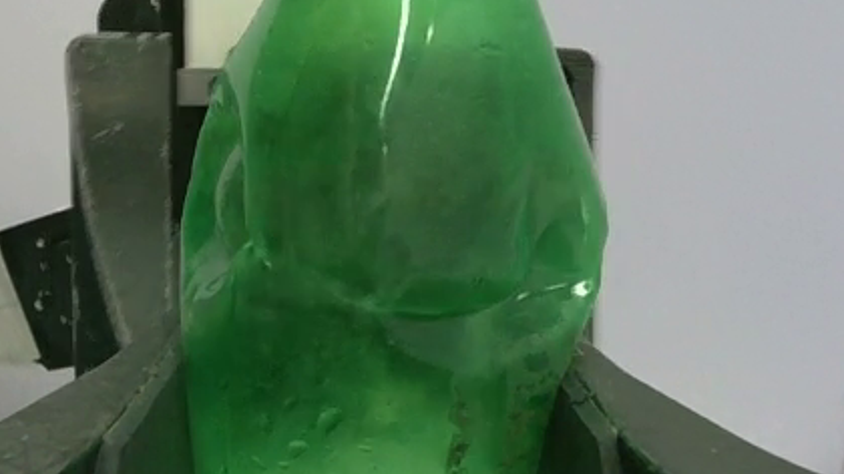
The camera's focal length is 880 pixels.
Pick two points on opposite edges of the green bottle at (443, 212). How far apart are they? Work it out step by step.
Actual size ≈ 5.2 cm
Edges: (185, 212), (603, 212)
Apparent size = 603 - 185 = 418 px
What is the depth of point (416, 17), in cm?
9.3
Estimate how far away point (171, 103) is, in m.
0.18
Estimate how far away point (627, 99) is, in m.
0.78
